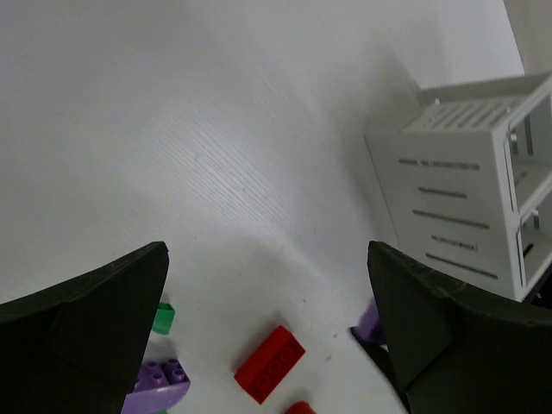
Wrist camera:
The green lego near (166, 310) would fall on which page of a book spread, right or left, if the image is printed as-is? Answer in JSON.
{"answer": "left"}
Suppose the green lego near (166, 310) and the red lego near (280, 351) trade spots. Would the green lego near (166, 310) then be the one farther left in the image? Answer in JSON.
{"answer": "no"}
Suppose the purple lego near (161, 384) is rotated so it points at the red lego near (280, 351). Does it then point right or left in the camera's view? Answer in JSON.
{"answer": "right"}
